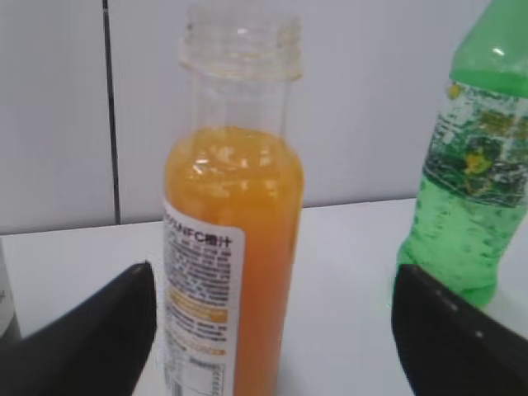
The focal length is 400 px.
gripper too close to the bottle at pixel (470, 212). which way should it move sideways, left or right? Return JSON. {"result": "left"}
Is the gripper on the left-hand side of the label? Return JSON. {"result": true}
